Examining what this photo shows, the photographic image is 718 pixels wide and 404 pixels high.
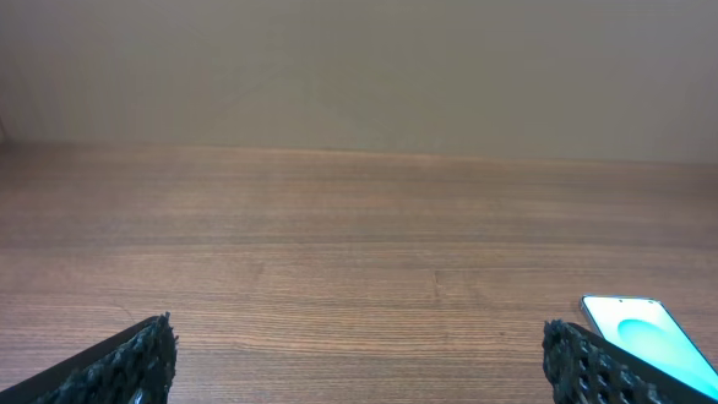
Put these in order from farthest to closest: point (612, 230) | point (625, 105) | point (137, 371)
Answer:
point (625, 105) → point (612, 230) → point (137, 371)

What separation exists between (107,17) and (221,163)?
243 millimetres

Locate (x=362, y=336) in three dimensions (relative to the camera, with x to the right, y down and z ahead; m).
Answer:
(0.002, 0.106, 0.314)

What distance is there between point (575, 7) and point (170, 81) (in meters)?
0.572

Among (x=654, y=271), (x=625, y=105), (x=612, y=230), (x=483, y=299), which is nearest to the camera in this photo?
(x=483, y=299)

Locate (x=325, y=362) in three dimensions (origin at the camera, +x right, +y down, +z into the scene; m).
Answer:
(-0.025, 0.118, 0.292)

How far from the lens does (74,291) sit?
0.347 meters

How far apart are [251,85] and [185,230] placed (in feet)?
0.833

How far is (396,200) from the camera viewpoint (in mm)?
501

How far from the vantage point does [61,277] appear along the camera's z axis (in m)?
0.363

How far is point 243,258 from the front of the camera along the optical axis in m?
0.392

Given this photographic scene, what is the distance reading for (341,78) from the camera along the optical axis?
0.574m

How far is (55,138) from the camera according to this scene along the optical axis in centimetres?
63.1

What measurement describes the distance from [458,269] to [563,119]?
1.166 ft

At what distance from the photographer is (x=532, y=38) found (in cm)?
53.7

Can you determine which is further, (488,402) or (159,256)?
(159,256)

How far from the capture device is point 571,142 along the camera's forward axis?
0.614m

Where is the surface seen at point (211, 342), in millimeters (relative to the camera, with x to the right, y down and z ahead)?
(-113, 107, 305)

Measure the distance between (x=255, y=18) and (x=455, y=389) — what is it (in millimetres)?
504

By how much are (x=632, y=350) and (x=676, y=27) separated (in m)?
0.476

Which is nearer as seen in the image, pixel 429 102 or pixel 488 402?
pixel 488 402

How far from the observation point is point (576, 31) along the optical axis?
1.743 ft
